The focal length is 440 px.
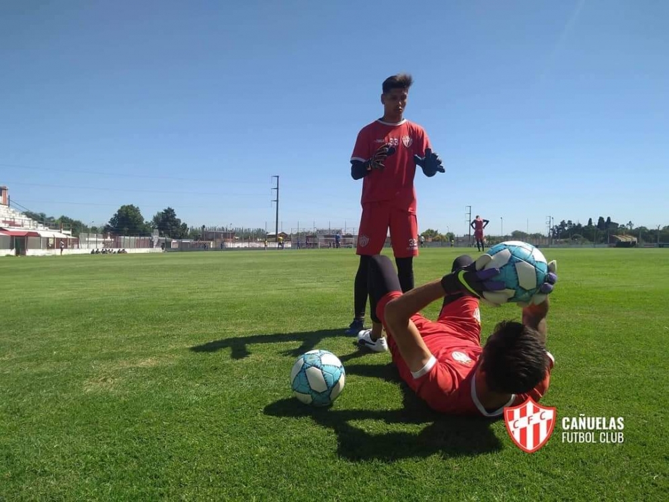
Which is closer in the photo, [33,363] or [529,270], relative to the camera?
[529,270]

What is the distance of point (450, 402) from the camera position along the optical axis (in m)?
2.48

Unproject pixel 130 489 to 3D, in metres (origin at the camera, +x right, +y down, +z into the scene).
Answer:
(-0.85, 0.99, 1.83)

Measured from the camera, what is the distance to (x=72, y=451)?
7.09 ft

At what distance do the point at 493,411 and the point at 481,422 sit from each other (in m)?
0.12

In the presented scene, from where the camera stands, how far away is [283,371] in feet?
11.2

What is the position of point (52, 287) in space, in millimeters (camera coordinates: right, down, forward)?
(-6309, 821, 9922)

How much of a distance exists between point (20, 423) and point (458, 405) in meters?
2.46

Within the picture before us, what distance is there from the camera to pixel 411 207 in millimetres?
4836

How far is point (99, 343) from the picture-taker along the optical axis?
444 cm

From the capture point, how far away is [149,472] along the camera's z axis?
1.96 m

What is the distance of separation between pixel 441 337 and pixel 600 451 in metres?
1.24

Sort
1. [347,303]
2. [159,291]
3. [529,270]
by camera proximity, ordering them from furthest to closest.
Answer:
[159,291] > [347,303] > [529,270]

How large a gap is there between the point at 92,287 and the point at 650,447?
1040 centimetres

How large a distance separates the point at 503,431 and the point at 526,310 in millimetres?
768

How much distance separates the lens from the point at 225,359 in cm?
378

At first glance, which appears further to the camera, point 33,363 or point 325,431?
point 33,363

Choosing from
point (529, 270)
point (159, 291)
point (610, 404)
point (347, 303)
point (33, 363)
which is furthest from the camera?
point (159, 291)

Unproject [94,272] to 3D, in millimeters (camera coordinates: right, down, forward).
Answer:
(-8262, 729, 15250)

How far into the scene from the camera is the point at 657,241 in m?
62.6

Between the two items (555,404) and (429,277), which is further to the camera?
(429,277)

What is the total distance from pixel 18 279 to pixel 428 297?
45.8 ft

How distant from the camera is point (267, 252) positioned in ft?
146
